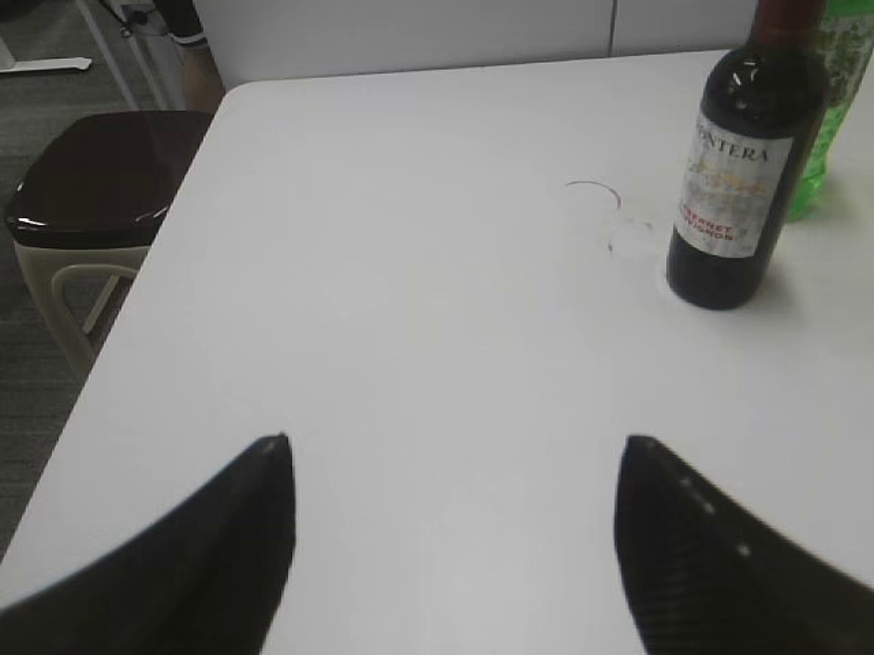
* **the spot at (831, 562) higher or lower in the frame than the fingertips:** Lower
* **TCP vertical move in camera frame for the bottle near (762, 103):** Up
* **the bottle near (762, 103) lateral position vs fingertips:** 15.2 cm to the right
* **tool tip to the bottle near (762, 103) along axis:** 24.2 cm
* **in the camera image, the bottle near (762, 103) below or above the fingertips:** Above
